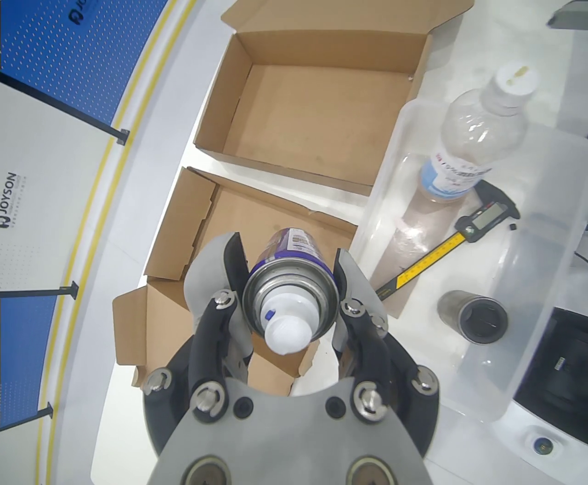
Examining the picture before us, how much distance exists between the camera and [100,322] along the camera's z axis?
1.785 m

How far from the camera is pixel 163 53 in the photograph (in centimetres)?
173.9

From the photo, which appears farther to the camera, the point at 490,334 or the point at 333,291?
the point at 490,334

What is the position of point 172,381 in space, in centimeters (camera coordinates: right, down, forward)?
(-3.9, 4.2, 6.9)

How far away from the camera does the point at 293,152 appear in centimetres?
37.9

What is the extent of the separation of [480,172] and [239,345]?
0.261 metres

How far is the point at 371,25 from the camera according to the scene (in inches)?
11.13

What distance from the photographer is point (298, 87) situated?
0.383m

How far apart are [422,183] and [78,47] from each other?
2386 millimetres

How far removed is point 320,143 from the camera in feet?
1.193

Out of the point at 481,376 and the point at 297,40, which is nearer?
the point at 481,376

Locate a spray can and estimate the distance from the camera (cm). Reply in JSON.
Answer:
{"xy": [289, 284], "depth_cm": 9.9}

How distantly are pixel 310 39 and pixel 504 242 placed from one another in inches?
16.18

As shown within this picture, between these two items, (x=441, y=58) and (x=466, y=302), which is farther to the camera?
(x=441, y=58)

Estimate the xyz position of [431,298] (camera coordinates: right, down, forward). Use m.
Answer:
(0.194, 0.062, 0.298)

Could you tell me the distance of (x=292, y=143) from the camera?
38.0 cm

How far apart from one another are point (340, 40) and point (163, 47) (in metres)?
2.336

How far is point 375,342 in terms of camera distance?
0.258 feet
